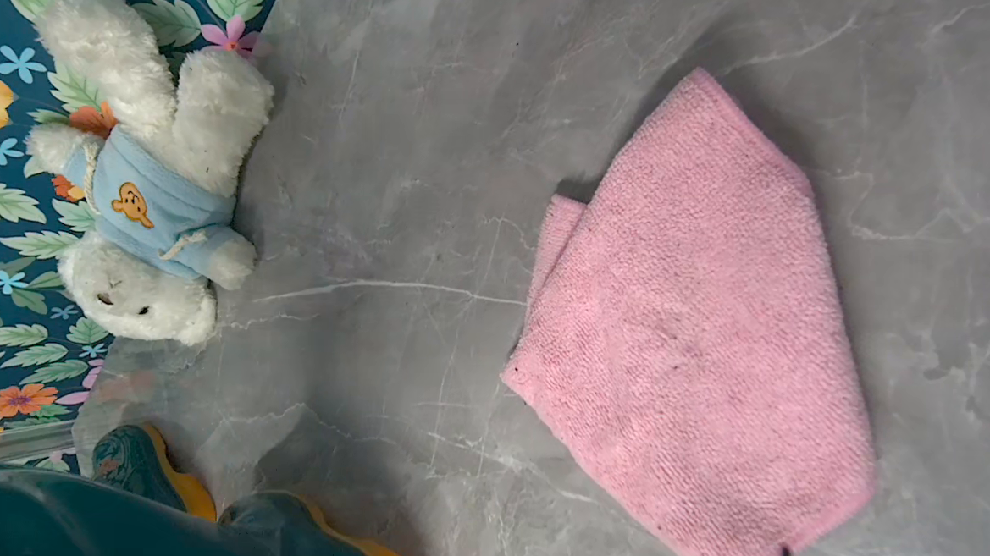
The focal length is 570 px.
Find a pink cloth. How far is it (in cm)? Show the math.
Pixel: (681, 363)
Endpoints: (583, 467), (825, 245)
Span in pixels = √((825 − 583)² + (467 − 245)²) = 328 px
True span ≈ 14.2 cm
Depth = focal length × true span ÷ span in pixels = 570 × 14.2 ÷ 328 = 24.7 cm
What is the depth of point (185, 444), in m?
0.64
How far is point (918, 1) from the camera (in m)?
0.21
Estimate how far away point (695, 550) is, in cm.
24.6
